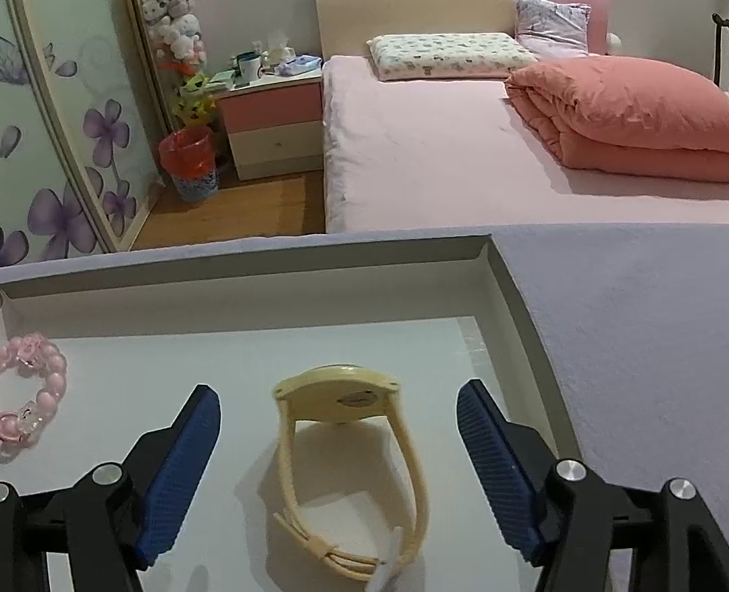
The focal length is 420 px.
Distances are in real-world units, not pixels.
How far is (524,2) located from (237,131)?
4.860 feet

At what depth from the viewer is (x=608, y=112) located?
0.80 metres

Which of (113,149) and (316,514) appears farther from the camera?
(113,149)

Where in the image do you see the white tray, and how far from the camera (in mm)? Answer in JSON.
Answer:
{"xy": [509, 303], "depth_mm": 196}

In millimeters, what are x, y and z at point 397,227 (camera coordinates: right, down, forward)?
(66, -133, 807)

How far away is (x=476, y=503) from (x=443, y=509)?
0.01 m

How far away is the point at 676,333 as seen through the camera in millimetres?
196

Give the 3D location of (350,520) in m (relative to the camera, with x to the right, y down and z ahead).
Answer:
(-0.004, 0.088, 0.147)

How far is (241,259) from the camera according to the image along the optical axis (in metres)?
0.22

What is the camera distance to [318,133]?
172.8cm

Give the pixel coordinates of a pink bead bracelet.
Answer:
(16, 396)

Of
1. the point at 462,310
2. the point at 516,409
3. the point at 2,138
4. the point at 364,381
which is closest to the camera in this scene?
the point at 364,381

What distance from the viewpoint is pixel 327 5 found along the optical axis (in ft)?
5.11

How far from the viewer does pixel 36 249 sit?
1010 mm

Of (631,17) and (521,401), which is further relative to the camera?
(631,17)

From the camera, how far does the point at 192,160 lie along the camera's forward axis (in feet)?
5.40

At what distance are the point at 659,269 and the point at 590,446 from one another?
0.15m

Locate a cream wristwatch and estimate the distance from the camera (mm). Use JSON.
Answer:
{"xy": [340, 404], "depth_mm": 158}

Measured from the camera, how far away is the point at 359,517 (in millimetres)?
148

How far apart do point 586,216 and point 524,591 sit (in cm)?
85.6
